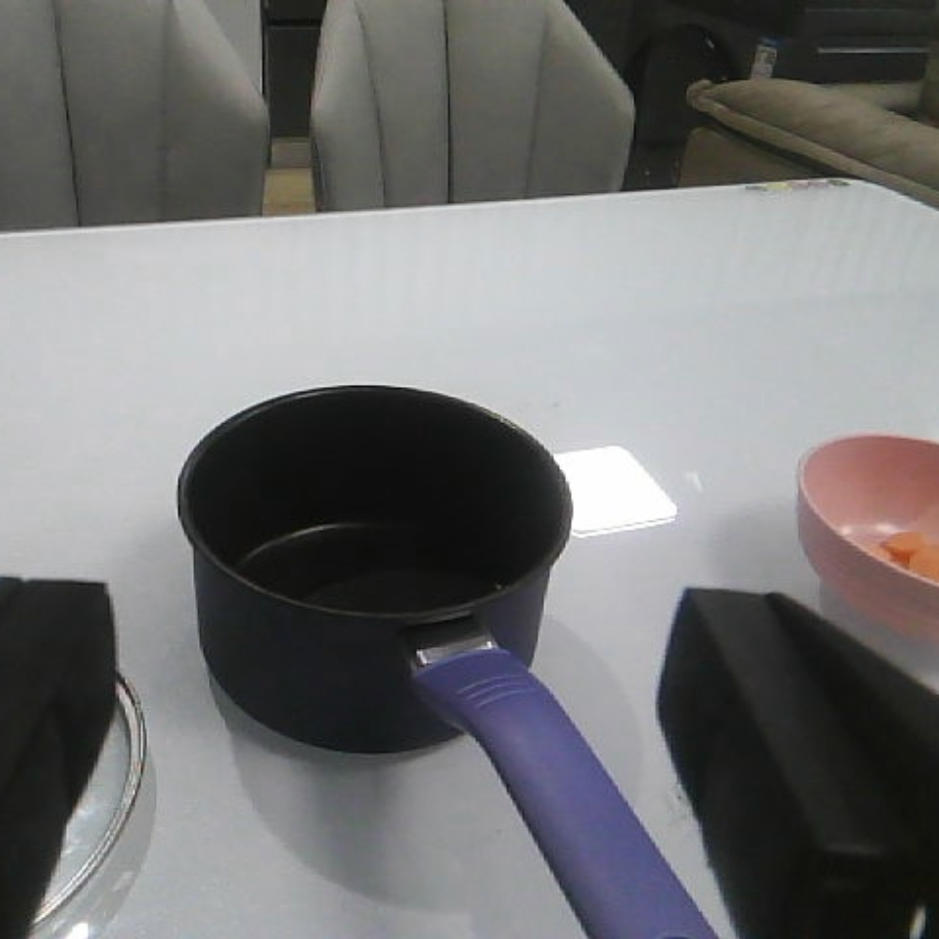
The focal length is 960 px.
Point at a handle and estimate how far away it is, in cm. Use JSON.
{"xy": [623, 889], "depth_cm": 24.9}
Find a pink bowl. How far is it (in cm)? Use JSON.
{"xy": [865, 488], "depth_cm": 52.7}
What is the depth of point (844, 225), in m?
0.993
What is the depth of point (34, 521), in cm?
52.1
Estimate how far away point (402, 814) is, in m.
0.381
